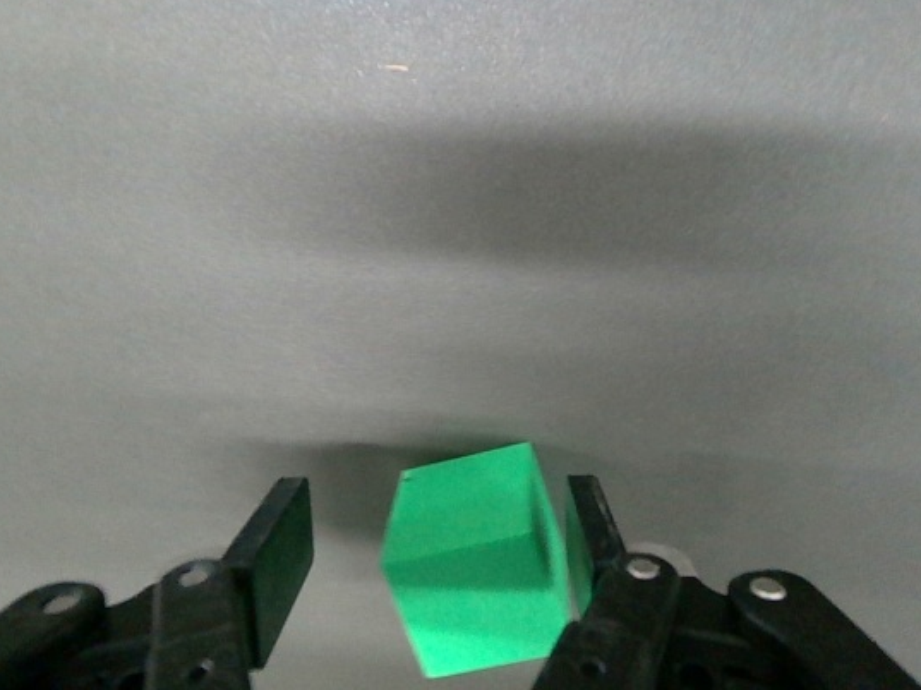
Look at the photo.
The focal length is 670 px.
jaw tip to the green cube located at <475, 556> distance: 3 centimetres
